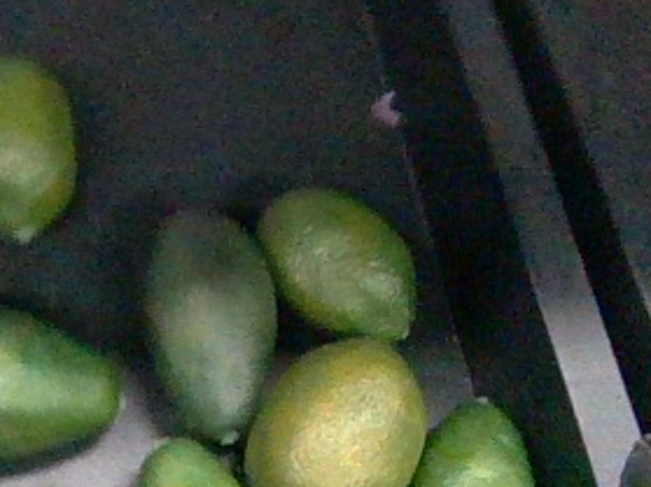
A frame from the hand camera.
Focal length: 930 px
Any idea how far the surface at [232, 85] is from the black divider located at [467, 220]? I need it in centimeters. Answer in JSON. -> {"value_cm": 14.1}
How far from the camera would you say the surface at [325, 159] is? I need it in centimeters. Answer in JSON. -> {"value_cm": 47.5}
Let me know the depth of the surface at [218, 168]. I need it in centimeters. Answer in JSON. -> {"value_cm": 45.4}
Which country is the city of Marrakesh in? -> Marrakesh is in Morocco.
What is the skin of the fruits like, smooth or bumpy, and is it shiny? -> The skin looks mostly smooth with a slight dimpling and a soft shine.
how about the black divider located at [467, 220], is it farther than 20 cm from the camera
Answer in JSON. -> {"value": true}
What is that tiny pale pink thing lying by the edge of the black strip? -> It's a small, irregular pale pink scrap, but it's too blurry to tell exactly what it is.
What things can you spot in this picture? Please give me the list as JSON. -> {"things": ["green fruits", "yellowish fruit", "dark surface", "black strips", "grey strip", "small pale pink scrap"]}
